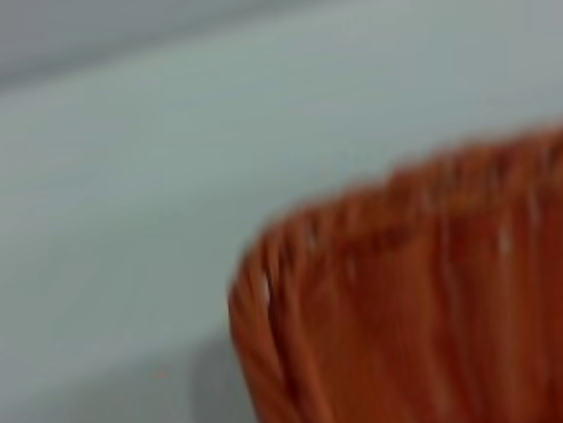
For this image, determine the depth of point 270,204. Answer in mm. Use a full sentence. The distance from the camera to point 270,204 is 423 mm.
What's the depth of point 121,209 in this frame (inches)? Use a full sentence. Point 121,209 appears at a camera distance of 16.7 in.
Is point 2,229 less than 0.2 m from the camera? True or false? false
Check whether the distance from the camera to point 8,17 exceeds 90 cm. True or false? false
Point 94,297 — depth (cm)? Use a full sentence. Looking through the camera, point 94,297 is about 39.7 cm away.
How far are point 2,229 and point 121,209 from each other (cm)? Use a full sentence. distance from point 2,229 to point 121,209 is roughly 4.7 cm
